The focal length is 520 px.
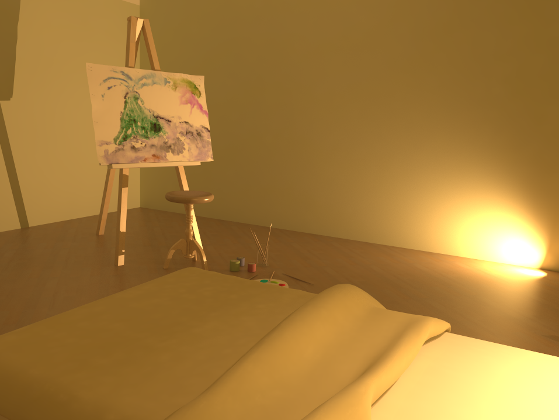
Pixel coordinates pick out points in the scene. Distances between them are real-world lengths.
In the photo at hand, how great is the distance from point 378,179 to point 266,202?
1.22 meters

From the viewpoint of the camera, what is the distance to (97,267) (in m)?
3.72

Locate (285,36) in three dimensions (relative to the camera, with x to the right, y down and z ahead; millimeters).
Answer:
(62, -1683, 5051)

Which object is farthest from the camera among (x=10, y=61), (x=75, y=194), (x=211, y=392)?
(x=75, y=194)

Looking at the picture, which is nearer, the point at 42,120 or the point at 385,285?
the point at 385,285

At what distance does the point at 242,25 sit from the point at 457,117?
2.34 meters

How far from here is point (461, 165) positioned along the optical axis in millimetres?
4448

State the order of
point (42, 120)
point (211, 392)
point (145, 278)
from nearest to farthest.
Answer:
point (211, 392) < point (145, 278) < point (42, 120)

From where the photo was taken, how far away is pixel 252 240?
189 inches

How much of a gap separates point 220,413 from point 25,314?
208 centimetres

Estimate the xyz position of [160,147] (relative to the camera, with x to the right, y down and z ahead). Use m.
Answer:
(-0.92, -0.48, 4.02)

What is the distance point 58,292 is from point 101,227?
158 centimetres

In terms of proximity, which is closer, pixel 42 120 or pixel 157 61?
pixel 157 61

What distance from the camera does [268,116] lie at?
17.2ft

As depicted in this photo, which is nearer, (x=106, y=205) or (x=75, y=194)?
(x=106, y=205)

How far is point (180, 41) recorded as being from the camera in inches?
222

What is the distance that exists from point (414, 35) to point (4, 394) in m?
4.18

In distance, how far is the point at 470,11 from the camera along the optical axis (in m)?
4.26

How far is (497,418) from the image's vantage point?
132 cm

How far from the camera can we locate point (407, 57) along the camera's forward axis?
4.54m

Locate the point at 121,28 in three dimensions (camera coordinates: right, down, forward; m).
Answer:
(-1.72, -1.97, 5.64)

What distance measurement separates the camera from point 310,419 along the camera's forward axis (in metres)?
1.03

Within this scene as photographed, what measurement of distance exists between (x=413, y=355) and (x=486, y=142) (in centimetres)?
326
